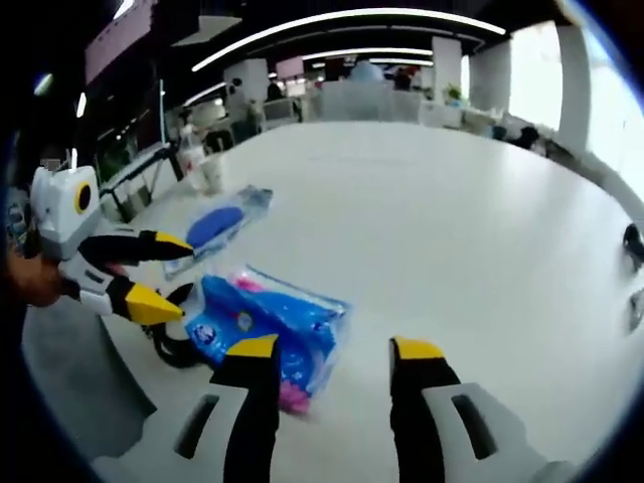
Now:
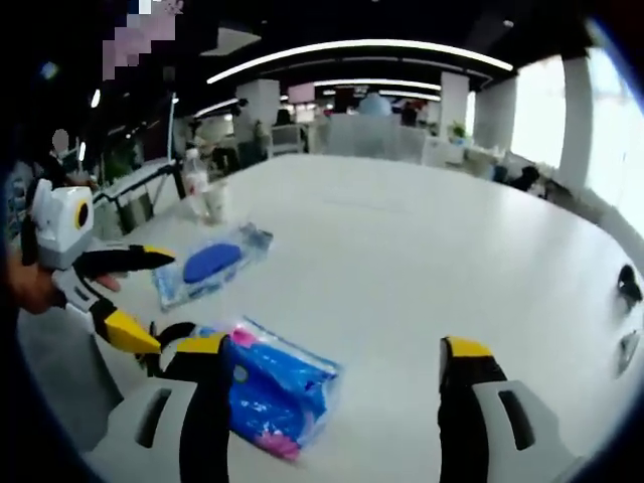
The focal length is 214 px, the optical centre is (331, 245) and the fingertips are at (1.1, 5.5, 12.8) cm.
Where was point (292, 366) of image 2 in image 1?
[299, 309]
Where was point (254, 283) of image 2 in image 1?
[256, 238]
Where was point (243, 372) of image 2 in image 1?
[248, 319]
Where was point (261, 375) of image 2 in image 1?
[267, 320]
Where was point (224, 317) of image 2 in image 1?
[228, 270]
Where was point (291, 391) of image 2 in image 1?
[297, 331]
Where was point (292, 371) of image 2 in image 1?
[300, 314]
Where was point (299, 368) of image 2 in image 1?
[307, 311]
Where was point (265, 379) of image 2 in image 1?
[271, 323]
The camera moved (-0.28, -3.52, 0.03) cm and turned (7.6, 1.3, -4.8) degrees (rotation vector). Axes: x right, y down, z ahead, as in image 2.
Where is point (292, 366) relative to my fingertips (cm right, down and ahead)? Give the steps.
Match in image 1: (299, 309)
Lens distortion: too large to triangulate
Depth by eye ≈ 17.3 cm
Right of the camera ≈ -3.7 cm
Down from the camera ≈ 11.3 cm
Offset = (right, down, depth) − fingertips = (-3.7, 11.3, 17.3) − (1.1, 5.5, 12.8) = (-4.8, 5.8, 4.5) cm
Would the fingertips close on that exact spot? no
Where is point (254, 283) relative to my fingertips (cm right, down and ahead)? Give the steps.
Match in image 1: (256, 238)
Lens distortion: too large to triangulate
Depth by eye ≈ 28.6 cm
Right of the camera ≈ -10.9 cm
Down from the camera ≈ 5.5 cm
Offset = (right, down, depth) − fingertips = (-10.9, 5.5, 28.6) − (1.1, 5.5, 12.8) = (-12.0, 0.0, 15.8) cm
Would the fingertips close on that exact spot? no
